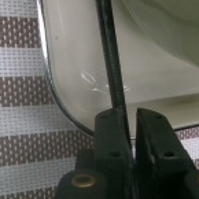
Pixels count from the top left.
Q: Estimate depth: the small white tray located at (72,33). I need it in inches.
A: Maybe 4.8 inches.
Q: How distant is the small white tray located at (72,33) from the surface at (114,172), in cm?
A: Close to 6.5 centimeters.
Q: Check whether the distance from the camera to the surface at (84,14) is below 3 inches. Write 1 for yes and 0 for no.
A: 0
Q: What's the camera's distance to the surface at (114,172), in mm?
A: About 77 millimeters.
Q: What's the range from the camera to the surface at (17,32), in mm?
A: 114 millimeters, roughly.
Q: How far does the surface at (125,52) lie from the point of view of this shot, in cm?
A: Somewhere near 13.2 centimeters.
